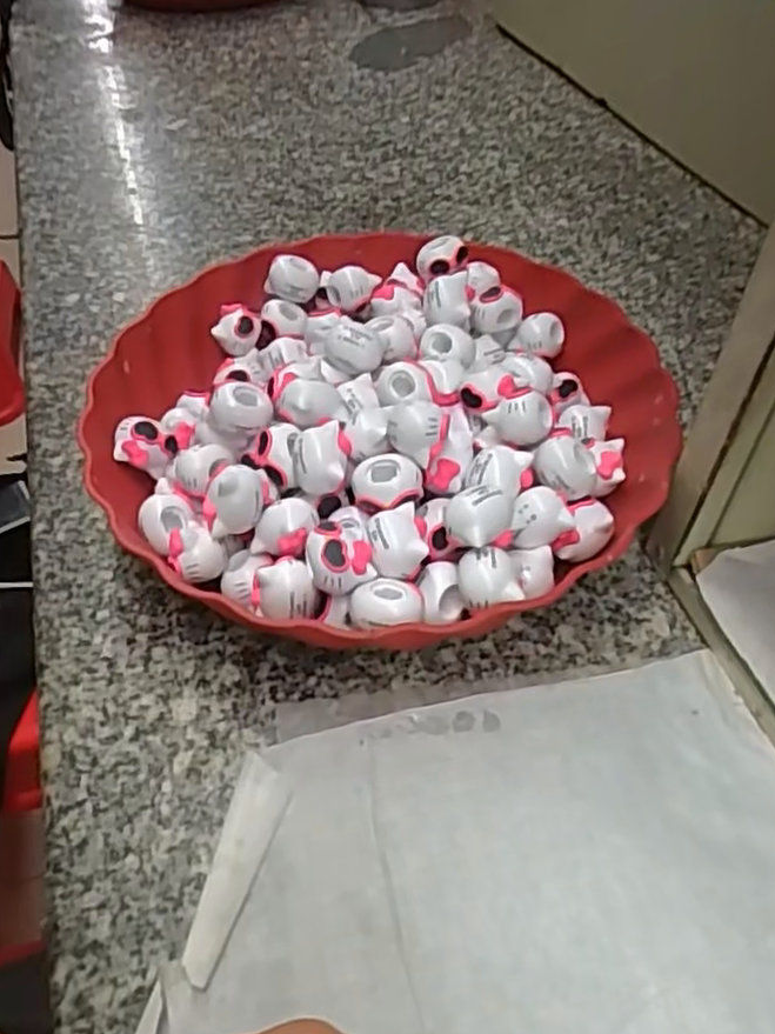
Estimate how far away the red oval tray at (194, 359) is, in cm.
35.4
